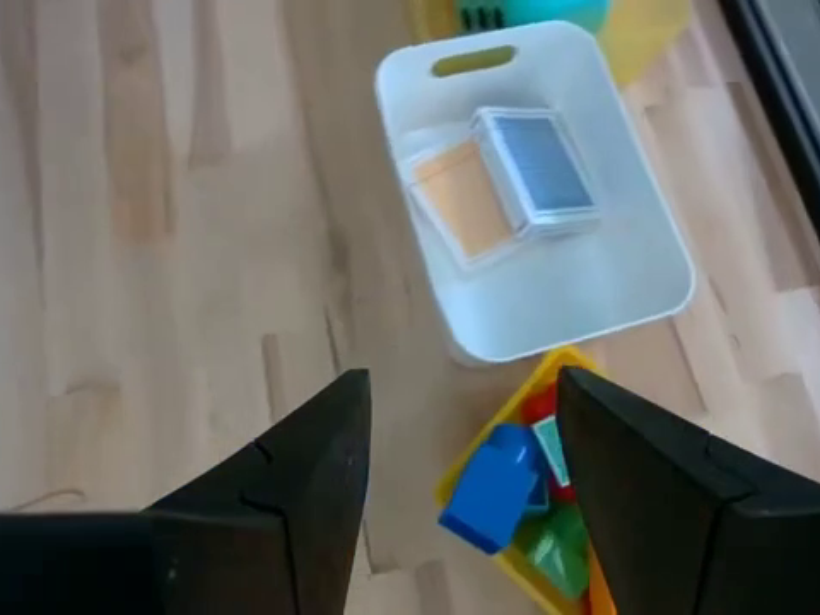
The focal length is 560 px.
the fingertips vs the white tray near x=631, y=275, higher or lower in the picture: Lower
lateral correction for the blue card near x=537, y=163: Right
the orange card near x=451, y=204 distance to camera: 37cm
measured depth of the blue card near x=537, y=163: 36cm
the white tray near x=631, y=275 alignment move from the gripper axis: 12cm right / 5cm down
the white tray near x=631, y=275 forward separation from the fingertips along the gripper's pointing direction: 24cm
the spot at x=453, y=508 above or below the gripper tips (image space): Below
